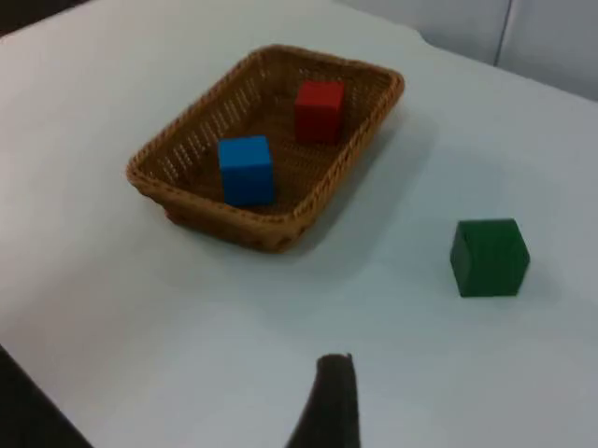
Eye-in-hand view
viewer distance to pixel <355, 357> (centimetres): 46
nearer to lens (pixel <562, 132> / pixel <381, 286>): pixel <381, 286>
range to pixel <262, 44> (centimetres): 85
pixel <461, 332> depth (from camera) (centimetres): 48
real distance pixel <381, 286> to pixel <562, 132> (centimetres): 32
